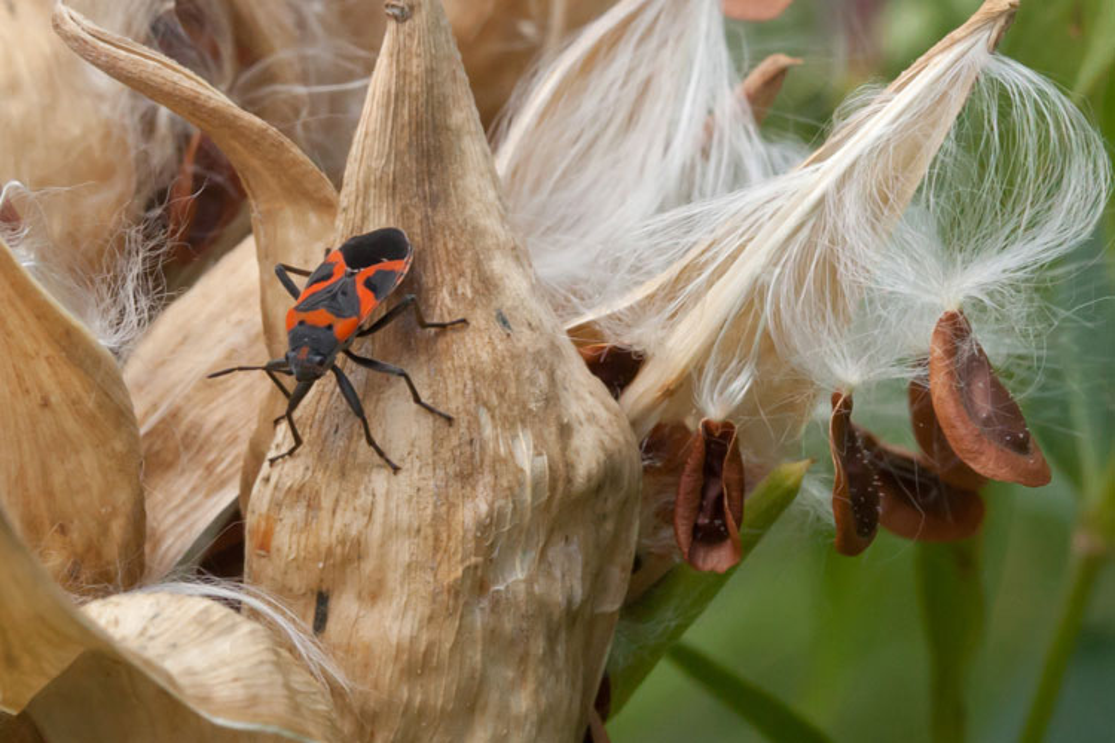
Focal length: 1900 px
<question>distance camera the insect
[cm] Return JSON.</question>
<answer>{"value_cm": 10.6}</answer>
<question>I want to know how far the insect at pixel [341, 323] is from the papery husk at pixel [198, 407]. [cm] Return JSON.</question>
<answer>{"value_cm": 1.8}</answer>
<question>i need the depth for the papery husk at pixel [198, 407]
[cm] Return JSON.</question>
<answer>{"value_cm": 12.0}</answer>
